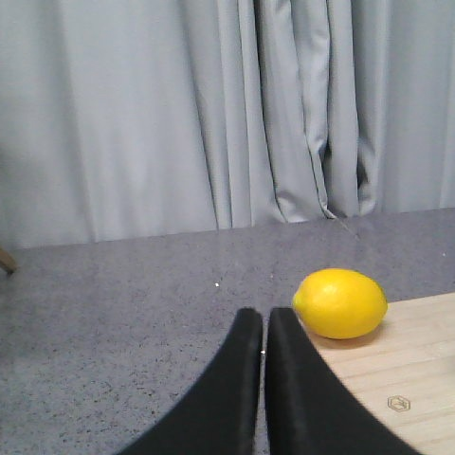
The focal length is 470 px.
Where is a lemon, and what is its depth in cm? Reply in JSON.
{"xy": [339, 303], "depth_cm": 40.5}
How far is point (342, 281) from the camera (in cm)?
41.6
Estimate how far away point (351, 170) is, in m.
0.78
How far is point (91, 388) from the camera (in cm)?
41.4
